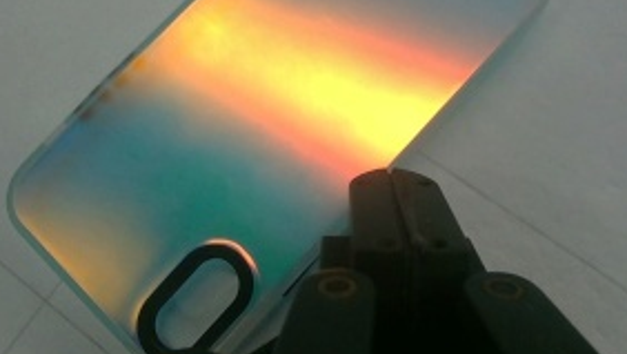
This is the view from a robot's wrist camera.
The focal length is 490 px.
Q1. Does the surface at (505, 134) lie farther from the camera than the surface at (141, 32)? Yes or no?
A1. No

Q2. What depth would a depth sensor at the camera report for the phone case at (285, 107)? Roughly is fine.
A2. The depth is 5 inches.

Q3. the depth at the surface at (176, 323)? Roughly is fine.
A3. Maybe 5 inches.

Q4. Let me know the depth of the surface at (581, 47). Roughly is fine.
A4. That's 5 inches.

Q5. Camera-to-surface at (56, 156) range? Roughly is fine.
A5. Its depth is about 6 inches.

